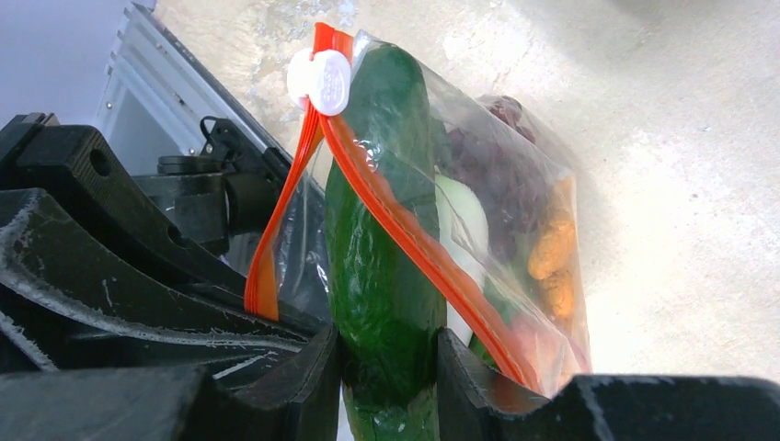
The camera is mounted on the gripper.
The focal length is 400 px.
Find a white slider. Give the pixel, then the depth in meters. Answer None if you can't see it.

(318, 82), 0.109 m

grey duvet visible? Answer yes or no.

no

